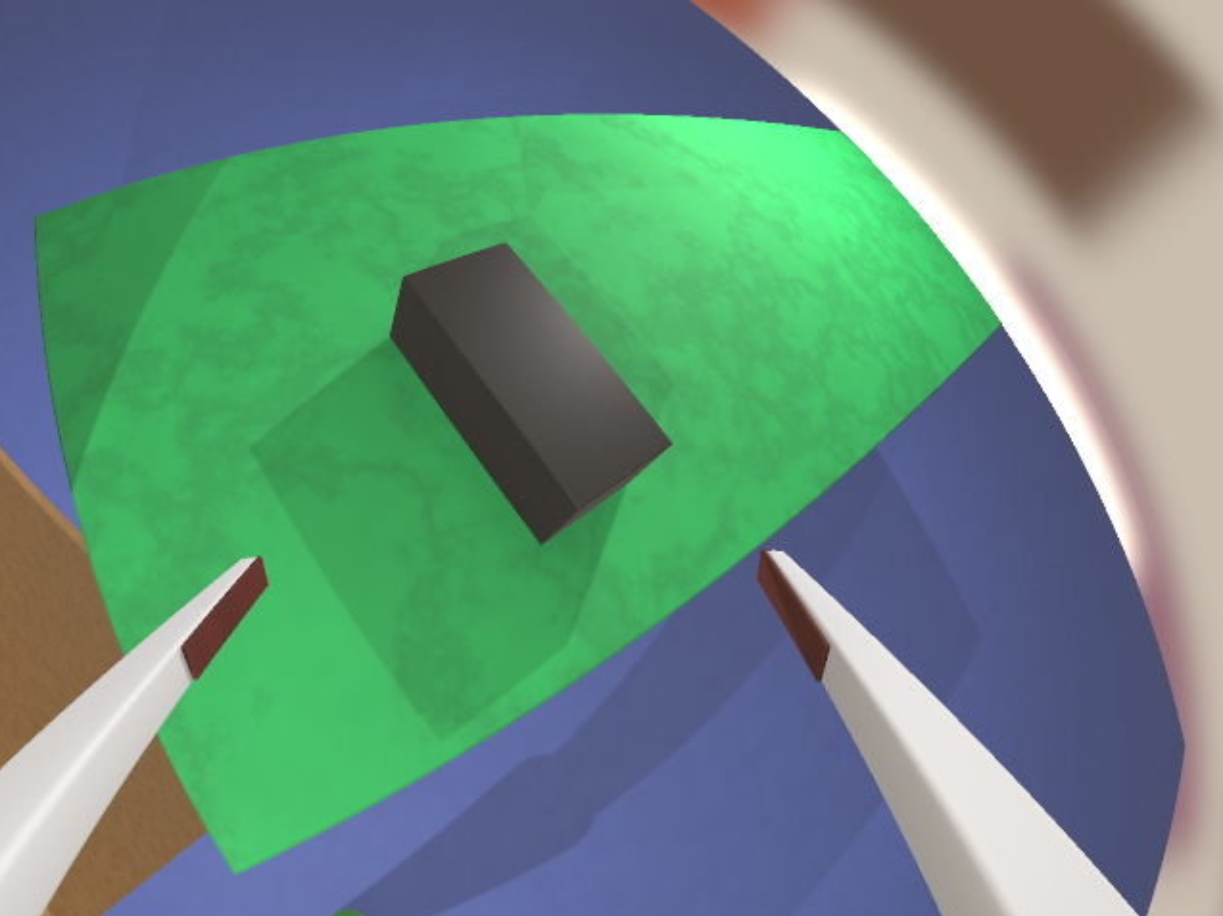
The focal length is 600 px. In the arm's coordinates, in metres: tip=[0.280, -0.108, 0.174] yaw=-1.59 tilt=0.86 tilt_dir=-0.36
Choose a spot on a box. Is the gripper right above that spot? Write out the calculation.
Box: at (523, 386)
Where the gripper would land if it went straight down: (384, 682)
Error right in the picture ≈ 0.068 m
Error up in the picture ≈ 0.181 m
Picture right, in the arm's axes = (cos(yaw), sin(yaw)) = (cos(-1.59), sin(-1.59)) = (-0.019, -1.000)
Picture up, in the arm's axes = (-sin(yaw), cos(yaw)) = (1.000, -0.019)
Move = error right × picture right + error up × picture up = 0.068 × (-0.019, -1.000) + 0.181 × (1.000, -0.019) = (0.180, -0.071) m
Target = tip + move = (0.280, -0.108) + (0.180, -0.071) = (0.460, -0.179) m
Length of the move = √(0.180² + (-0.071)²) = 0.193 m
Lined up (within 0.02 m)? 0.193 ≥ 0.02, so no
